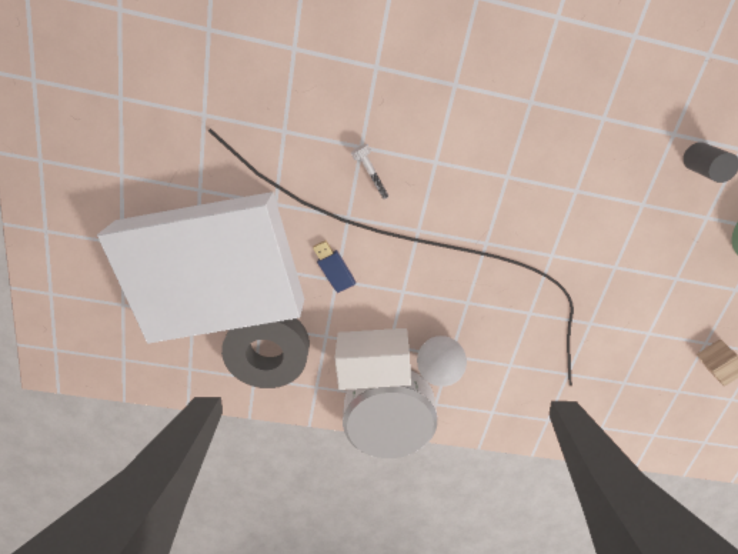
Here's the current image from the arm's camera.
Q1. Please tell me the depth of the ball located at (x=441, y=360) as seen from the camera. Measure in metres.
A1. roughly 0.418 metres

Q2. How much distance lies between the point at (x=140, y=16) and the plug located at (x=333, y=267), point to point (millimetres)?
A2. roughly 219 millimetres

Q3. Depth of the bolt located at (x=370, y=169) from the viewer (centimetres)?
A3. roughly 37.3 centimetres

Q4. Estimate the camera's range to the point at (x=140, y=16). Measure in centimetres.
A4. roughly 33.7 centimetres

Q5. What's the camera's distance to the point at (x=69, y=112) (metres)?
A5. roughly 0.367 metres

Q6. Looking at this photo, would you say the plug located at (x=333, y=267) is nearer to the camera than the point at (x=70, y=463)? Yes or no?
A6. yes

